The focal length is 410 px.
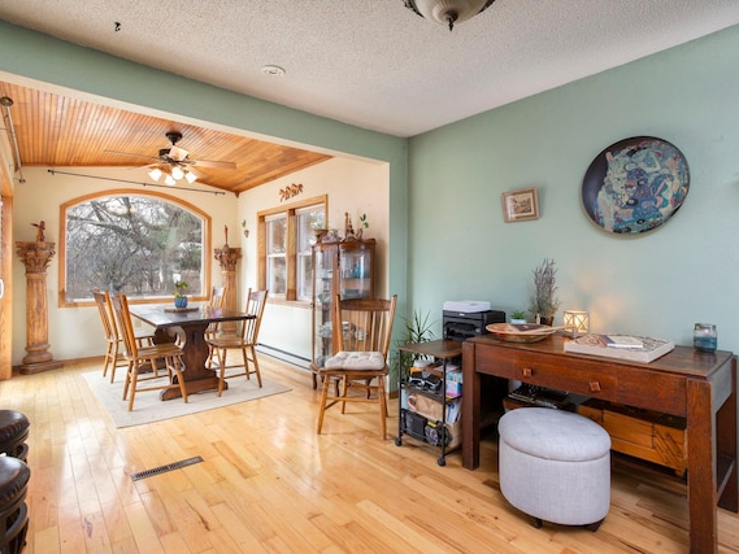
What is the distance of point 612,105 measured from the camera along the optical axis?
2.53 meters

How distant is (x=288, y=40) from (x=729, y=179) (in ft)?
8.12

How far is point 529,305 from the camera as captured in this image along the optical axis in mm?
2929

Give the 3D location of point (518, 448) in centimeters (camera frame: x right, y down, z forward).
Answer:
(72, 82, 192)

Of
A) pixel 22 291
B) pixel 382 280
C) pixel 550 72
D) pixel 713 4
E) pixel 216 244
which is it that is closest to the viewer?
pixel 713 4

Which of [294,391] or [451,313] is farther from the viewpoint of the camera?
[294,391]

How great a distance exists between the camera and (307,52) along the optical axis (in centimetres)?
238

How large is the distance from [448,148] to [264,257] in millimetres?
3494

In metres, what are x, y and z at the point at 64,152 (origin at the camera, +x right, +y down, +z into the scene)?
(-3.47, -1.42, 4.72)

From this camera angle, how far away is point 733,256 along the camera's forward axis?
2084 millimetres

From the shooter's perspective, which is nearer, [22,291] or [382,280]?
[382,280]

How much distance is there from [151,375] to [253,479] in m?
2.88

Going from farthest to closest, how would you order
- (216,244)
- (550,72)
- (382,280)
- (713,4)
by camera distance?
(216,244) > (382,280) > (550,72) > (713,4)

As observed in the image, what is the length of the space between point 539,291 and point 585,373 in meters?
0.93

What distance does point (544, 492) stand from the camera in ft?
6.01

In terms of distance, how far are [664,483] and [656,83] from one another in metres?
2.31

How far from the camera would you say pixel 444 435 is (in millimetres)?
2539

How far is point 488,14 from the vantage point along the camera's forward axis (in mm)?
1994

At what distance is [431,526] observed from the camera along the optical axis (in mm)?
1909

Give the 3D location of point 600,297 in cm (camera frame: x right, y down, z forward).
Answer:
(149, 13, 258)

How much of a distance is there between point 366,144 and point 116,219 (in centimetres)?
411

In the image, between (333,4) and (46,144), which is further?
(46,144)

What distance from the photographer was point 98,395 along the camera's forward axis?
13.0ft
